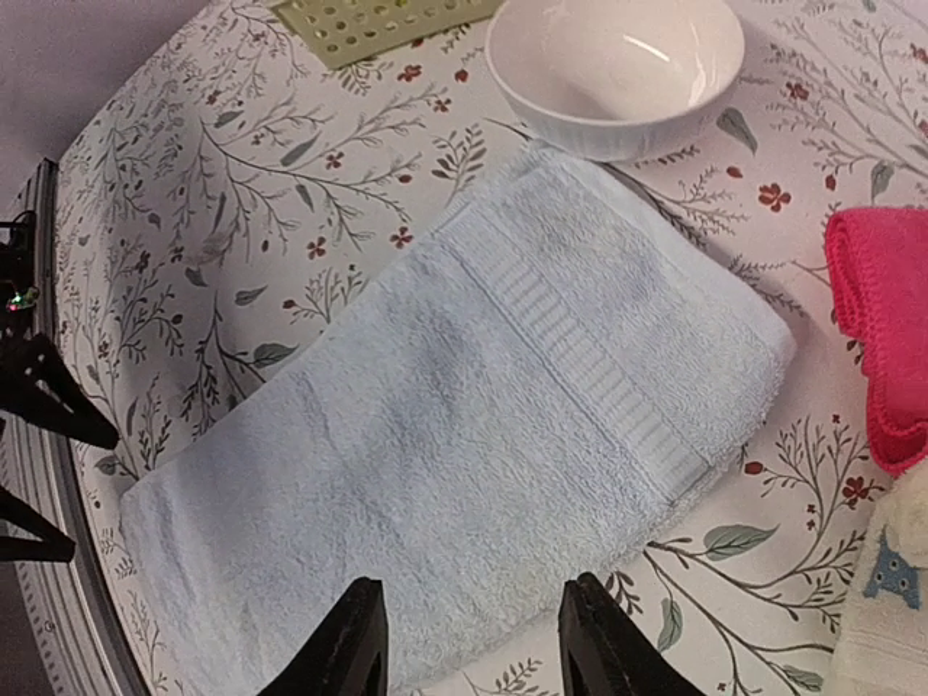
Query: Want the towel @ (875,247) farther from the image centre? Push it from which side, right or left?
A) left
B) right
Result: A
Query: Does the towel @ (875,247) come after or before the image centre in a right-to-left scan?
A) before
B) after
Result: A
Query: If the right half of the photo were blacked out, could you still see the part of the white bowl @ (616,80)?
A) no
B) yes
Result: A
